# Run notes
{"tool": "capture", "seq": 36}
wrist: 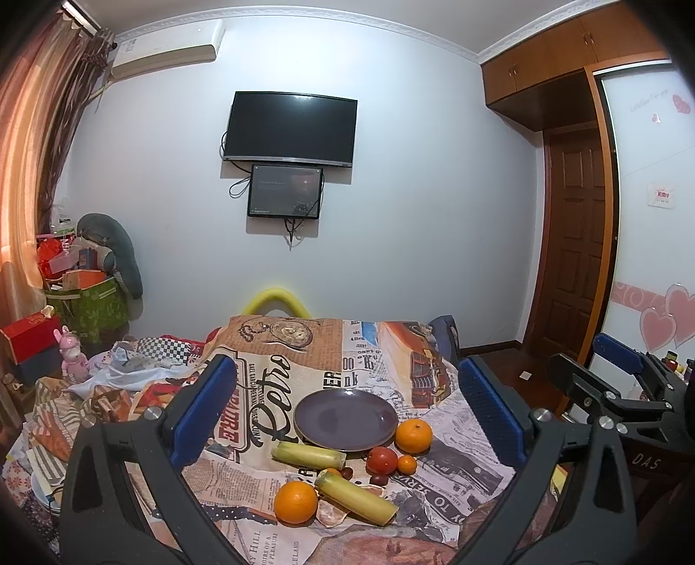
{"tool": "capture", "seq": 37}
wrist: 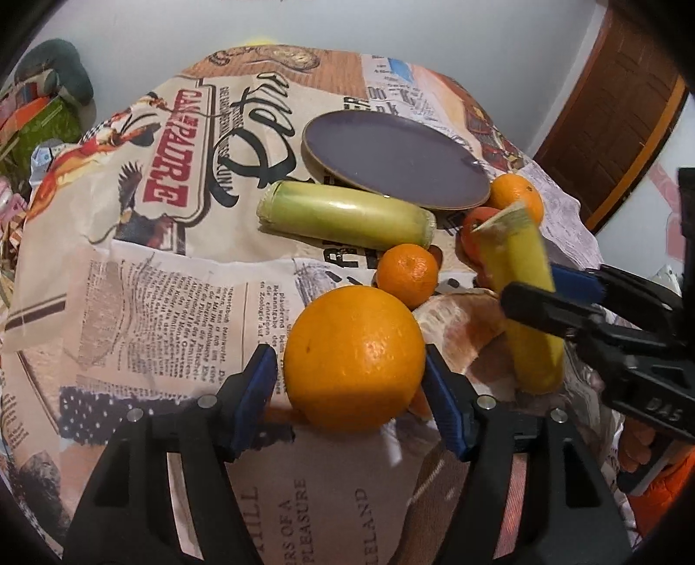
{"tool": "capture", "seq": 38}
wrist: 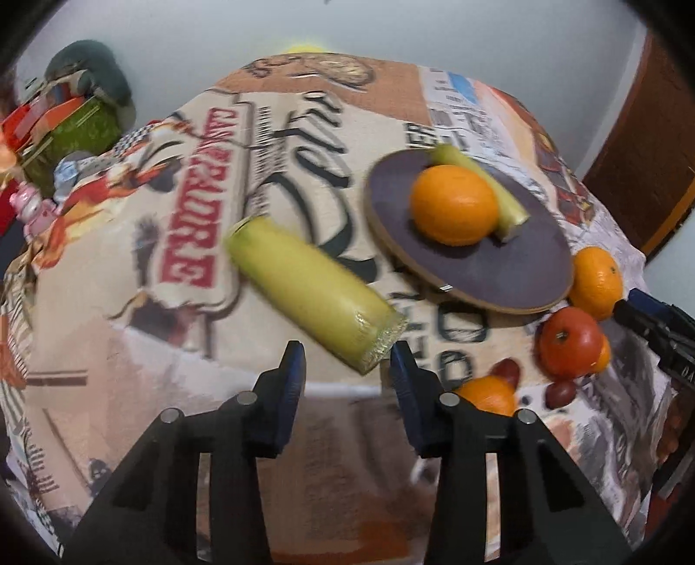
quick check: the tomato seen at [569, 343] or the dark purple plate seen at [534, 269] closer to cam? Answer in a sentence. Comparing the tomato seen at [569, 343] with the dark purple plate seen at [534, 269], the nearer to the camera is the tomato.
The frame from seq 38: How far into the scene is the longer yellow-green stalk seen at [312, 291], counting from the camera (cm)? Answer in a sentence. Looking through the camera, the longer yellow-green stalk seen at [312, 291] is about 13.3 centimeters away.
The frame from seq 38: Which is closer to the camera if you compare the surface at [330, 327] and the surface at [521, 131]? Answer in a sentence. Depth-wise, of the surface at [330, 327] and the surface at [521, 131], the nearer is the surface at [330, 327].
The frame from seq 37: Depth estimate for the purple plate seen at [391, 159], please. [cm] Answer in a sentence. From the lens, the purple plate seen at [391, 159] is about 24.4 centimeters away.
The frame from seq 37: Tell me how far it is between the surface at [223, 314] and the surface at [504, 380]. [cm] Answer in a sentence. Measured point to point, the surface at [223, 314] and the surface at [504, 380] are 16.9 centimeters apart.
